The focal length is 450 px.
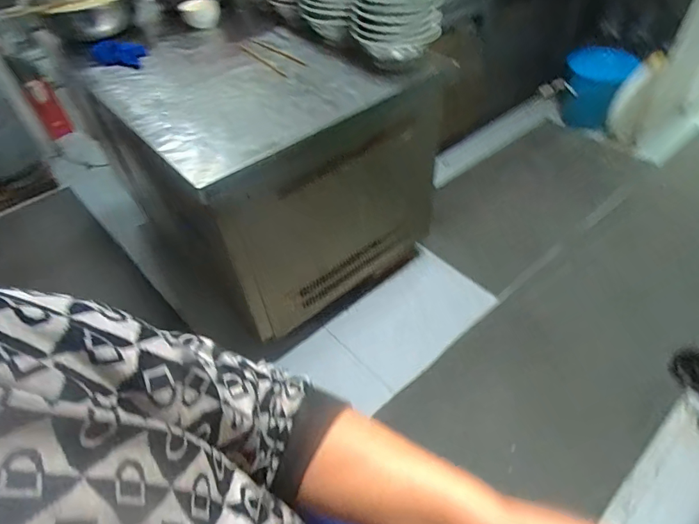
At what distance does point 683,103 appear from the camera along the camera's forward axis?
2222 mm

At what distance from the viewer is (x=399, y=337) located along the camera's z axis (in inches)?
64.31

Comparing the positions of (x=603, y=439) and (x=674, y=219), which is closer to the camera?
(x=603, y=439)

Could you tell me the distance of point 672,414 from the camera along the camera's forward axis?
1.331m

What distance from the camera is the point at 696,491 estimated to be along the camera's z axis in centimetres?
121.6

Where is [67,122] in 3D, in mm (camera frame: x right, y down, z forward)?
(-1539, -762, 2429)

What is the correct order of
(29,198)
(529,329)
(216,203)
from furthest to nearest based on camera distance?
(29,198), (529,329), (216,203)

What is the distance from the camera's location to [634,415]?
1.316 meters

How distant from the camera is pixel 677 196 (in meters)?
1.702

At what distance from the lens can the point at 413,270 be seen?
1.655m

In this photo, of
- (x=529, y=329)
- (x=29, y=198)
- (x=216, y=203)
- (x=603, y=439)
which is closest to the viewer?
(x=216, y=203)

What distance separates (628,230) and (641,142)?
23.92 inches

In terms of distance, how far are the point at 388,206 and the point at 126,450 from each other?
4.197ft

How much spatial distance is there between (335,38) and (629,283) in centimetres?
134.0

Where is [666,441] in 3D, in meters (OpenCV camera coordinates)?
(0.926, 0.526, 1.305)

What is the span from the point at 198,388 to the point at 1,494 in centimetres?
9.9

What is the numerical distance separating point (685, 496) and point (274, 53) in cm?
168.1

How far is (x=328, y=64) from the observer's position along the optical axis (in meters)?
1.184

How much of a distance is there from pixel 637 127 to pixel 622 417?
1378mm

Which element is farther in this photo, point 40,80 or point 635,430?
point 40,80

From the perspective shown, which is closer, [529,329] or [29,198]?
[529,329]

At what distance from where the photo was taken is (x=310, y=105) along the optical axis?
1141 mm

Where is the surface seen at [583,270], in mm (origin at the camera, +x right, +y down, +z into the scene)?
(896, 32, 1710)
